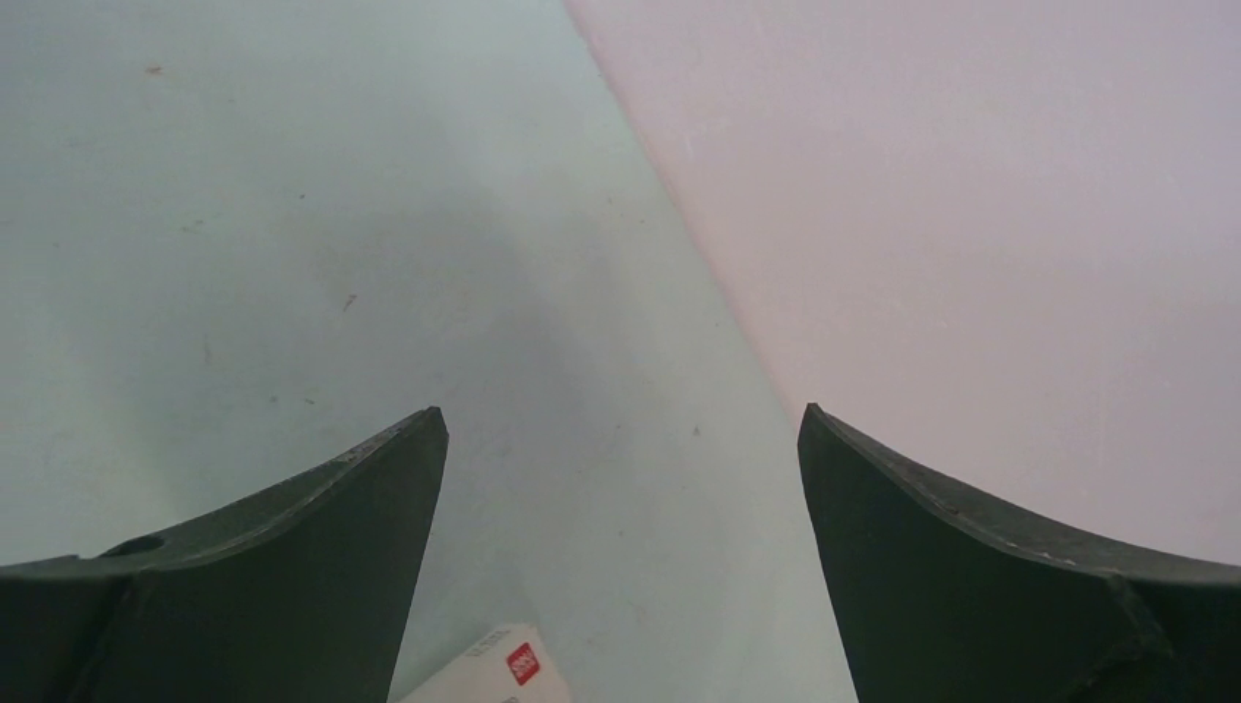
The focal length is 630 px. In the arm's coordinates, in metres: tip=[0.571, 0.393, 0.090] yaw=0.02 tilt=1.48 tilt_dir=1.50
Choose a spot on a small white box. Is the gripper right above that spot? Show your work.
Small white box: at (502, 672)
Where the gripper would land: (452, 490)
Error right in the picture: about 0.013 m
Error up in the picture: about -0.049 m
Picture right, in the arm's axes = (cos(yaw), sin(yaw)) = (cos(0.02), sin(0.02)) = (1.000, 0.020)
Picture up, in the arm's axes = (-sin(yaw), cos(yaw)) = (-0.020, 1.000)
Move = error right * picture right + error up * picture up = 0.013 * (1.000, 0.020) + (-0.049) * (-0.020, 1.000) = (0.014, -0.049) m
Goal = tip + move = (0.571, 0.393) + (0.014, -0.049) = (0.585, 0.344) m
Length of the move = sqrt(0.014^2 + (-0.049)^2) = 0.051 m
Lined up (within 0.02 m)? 0.051 >= 0.02, so no
